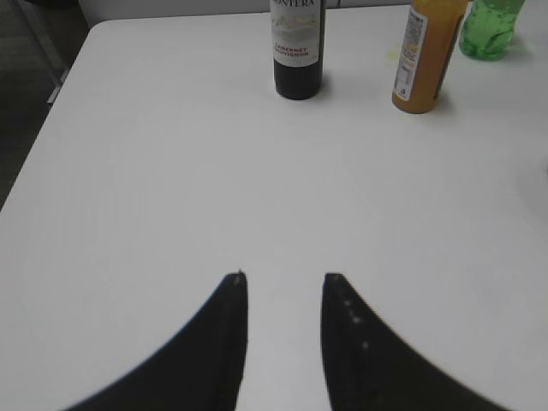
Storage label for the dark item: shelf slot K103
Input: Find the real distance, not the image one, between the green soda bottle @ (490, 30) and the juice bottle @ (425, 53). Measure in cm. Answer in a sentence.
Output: The actual distance between the green soda bottle @ (490, 30) and the juice bottle @ (425, 53) is close to 14.3 centimeters.
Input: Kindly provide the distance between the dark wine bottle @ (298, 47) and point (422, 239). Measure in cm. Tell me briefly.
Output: The dark wine bottle @ (298, 47) and point (422, 239) are 24.1 centimeters apart.
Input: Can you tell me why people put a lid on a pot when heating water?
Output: A lid keeps the heat in, so the water boils sooner.
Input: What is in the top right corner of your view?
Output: A green bottle
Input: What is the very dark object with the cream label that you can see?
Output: A wine bottle
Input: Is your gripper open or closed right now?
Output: My gripper is open, with a gap between its two fingers.
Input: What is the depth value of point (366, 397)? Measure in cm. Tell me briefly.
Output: In camera coordinates, point (366, 397) has a depth of 6.9 centimeters.
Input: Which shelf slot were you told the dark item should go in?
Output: The dark item should go in shelf slot K103.
